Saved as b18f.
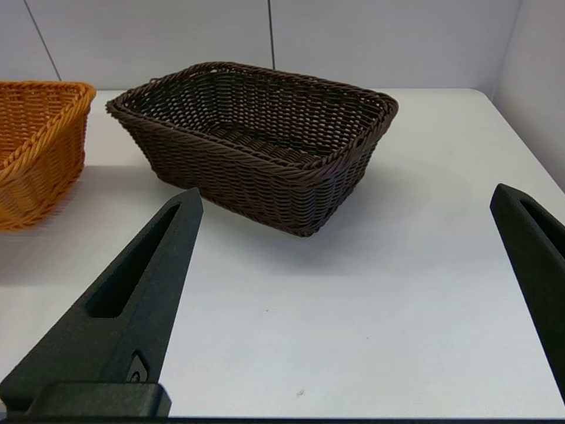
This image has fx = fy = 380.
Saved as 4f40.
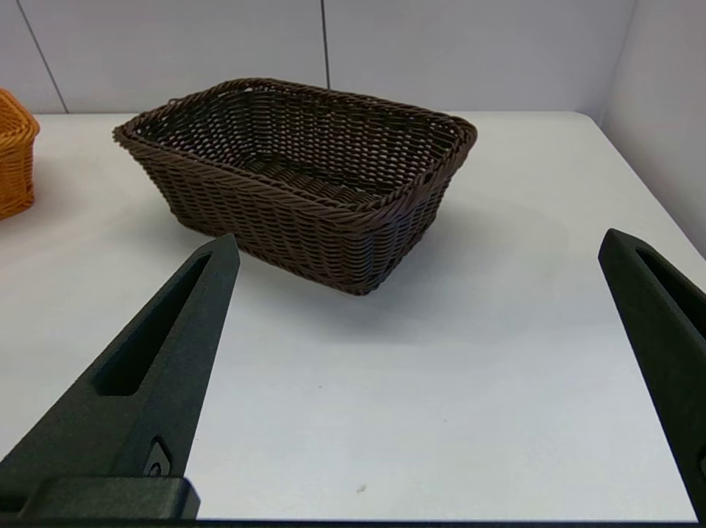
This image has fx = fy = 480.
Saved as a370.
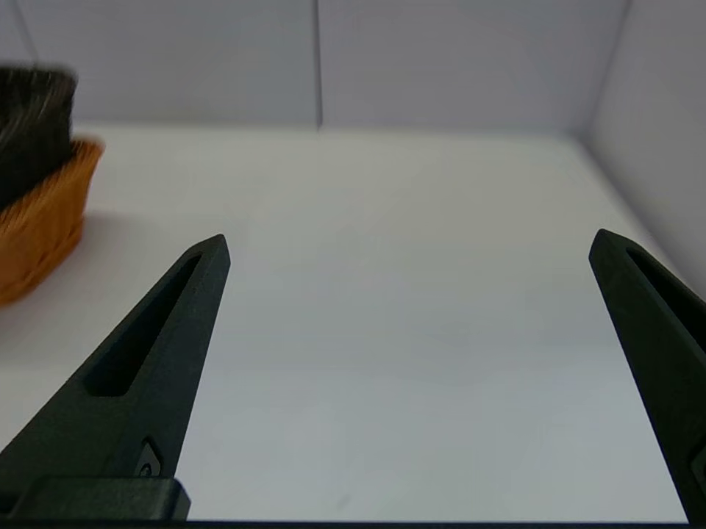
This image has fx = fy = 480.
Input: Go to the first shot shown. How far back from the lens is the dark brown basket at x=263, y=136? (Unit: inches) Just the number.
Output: 22.1
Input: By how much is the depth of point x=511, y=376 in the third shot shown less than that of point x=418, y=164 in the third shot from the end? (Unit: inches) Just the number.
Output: 6.2
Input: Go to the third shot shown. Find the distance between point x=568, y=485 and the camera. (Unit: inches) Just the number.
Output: 10.7
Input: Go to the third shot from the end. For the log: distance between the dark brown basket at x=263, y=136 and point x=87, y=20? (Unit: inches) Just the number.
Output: 16.3
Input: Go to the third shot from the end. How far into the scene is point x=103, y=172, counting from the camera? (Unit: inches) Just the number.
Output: 21.1
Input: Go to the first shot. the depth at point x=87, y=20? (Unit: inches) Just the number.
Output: 27.5
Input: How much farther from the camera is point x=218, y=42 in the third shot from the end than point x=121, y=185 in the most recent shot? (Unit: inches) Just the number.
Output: 4.4
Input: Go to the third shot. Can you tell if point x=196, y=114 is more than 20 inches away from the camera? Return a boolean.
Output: True
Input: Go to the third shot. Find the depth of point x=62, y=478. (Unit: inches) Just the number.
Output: 2.5
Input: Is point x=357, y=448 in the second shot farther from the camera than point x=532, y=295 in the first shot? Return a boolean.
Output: True
